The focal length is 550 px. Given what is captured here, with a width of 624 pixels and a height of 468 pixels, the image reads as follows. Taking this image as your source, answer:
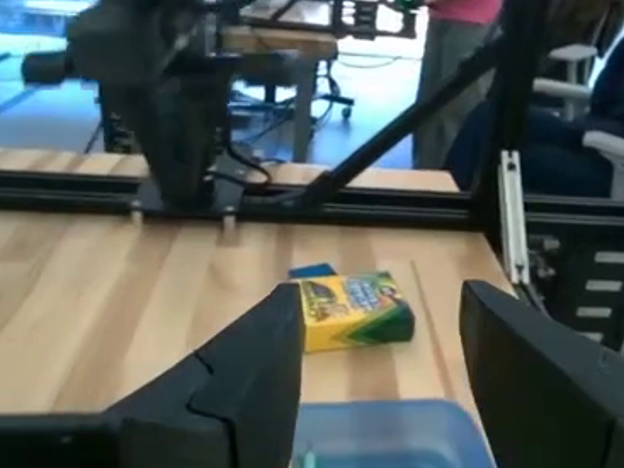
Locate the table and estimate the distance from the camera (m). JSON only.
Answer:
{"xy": [164, 308], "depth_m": 0.517}

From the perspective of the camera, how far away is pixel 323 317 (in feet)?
1.547

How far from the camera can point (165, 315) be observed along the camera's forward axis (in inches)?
20.05

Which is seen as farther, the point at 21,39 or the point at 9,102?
the point at 21,39

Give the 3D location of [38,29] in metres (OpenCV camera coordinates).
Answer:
(-1.984, -1.483, 3.980)

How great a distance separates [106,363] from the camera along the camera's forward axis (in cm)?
45.1

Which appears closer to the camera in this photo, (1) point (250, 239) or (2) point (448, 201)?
(1) point (250, 239)

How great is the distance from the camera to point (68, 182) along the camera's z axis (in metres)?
0.692

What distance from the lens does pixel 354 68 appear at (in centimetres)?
374.8

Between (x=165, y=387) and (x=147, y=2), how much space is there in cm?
31.7

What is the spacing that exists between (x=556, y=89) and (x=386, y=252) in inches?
63.11

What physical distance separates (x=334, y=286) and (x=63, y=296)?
0.253 meters

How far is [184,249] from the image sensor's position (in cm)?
60.7

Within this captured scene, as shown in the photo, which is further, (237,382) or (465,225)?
(465,225)

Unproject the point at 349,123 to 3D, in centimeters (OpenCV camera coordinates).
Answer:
(22.6, -66.3, 327.3)

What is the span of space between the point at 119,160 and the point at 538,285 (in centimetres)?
59.8

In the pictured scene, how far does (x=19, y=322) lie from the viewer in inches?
19.25

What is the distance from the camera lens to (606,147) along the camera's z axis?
146.1 cm
